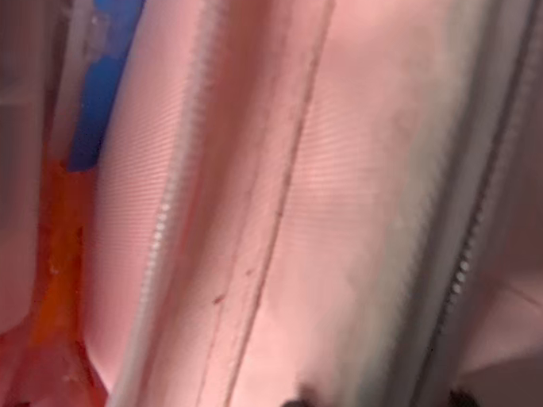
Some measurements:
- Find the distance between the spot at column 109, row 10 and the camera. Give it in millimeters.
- roughly 123 millimeters
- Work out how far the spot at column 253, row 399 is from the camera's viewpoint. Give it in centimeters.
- roughly 11.7 centimeters
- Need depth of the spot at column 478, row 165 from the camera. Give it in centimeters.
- roughly 7.4 centimeters
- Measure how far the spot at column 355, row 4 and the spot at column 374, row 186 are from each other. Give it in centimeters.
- roughly 2.7 centimeters
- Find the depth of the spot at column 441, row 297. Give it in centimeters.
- roughly 8.3 centimeters
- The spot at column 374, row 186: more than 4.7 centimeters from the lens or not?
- yes
